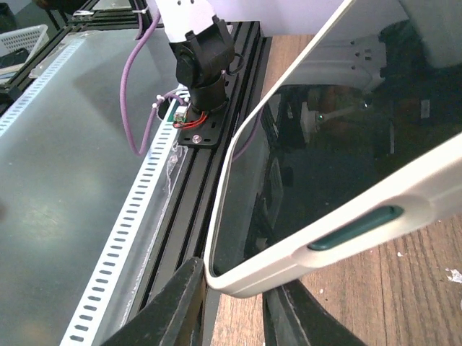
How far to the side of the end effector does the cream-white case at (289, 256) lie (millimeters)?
right: 11 millimeters

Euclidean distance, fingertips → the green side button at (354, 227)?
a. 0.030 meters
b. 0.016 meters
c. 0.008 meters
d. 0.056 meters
d

